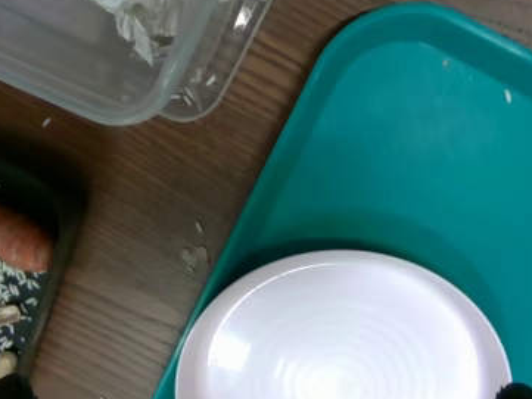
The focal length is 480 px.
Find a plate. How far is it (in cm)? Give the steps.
Location: (345, 371)
Opposite edges: (177, 372), (509, 372)
Apparent size = 509 - 177 = 332 px
Physical size ~ 18.6 cm
Depth = focal length * physical size / apparent size = 480 * 18.6 / 332 = 26.9 cm
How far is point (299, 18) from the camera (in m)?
0.237
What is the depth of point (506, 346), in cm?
27.4
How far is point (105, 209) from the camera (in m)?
0.273
